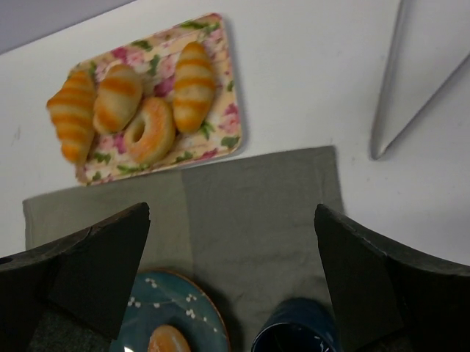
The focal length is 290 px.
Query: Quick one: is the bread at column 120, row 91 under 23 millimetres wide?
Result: No
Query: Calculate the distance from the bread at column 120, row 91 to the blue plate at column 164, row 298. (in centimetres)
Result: Around 29.7 centimetres
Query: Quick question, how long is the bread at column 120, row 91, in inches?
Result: Around 3.9 inches
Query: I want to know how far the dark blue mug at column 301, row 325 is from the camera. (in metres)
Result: Around 0.285 metres
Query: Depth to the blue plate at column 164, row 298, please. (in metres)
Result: Around 0.414 metres
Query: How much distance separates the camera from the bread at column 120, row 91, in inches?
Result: Around 15.1 inches
